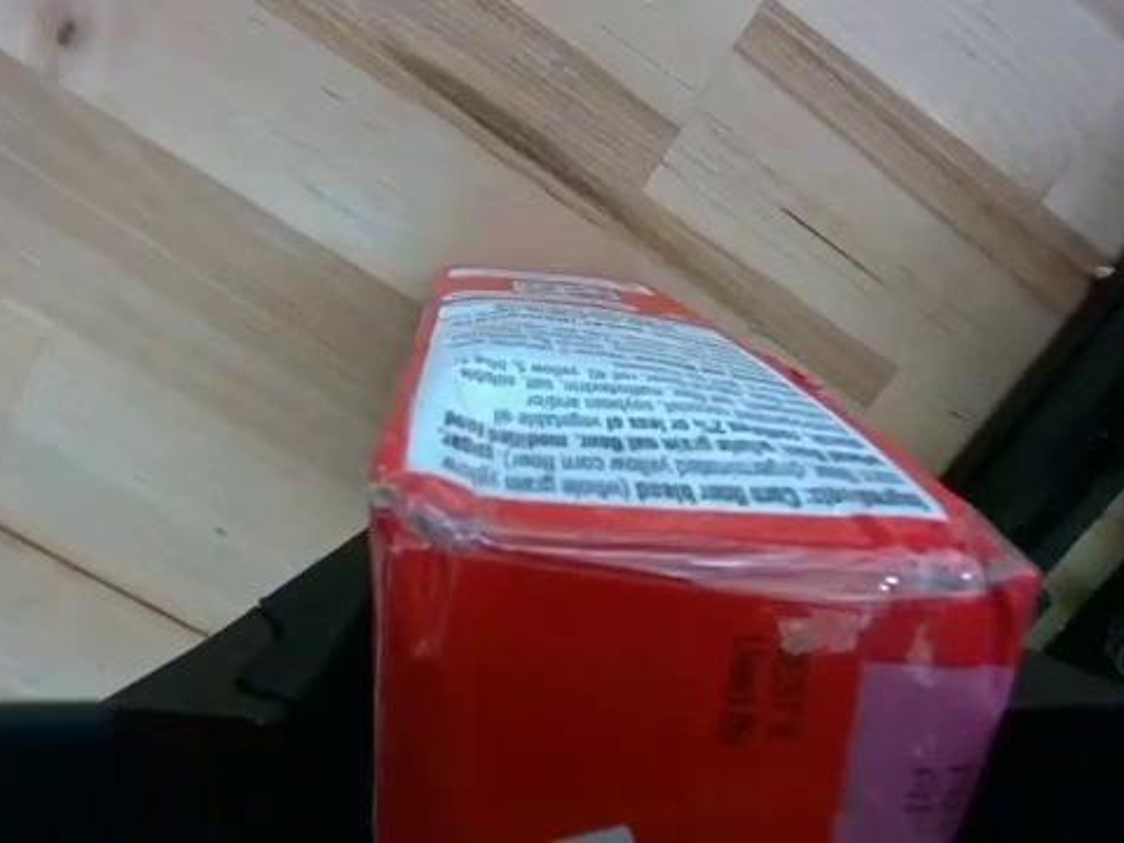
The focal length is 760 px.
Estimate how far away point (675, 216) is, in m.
0.156
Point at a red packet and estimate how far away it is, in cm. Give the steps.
Location: (703, 605)
Edges: (375, 554), (1015, 554)
Size in pixels = 1015 - 375 = 640 px
Actual size ≈ 4.6 cm
Distance from the camera = focal length × actual size / size in pixels = 760 × 4.6 / 640 = 5.5 cm
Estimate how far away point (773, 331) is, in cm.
16.3
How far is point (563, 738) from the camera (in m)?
0.054
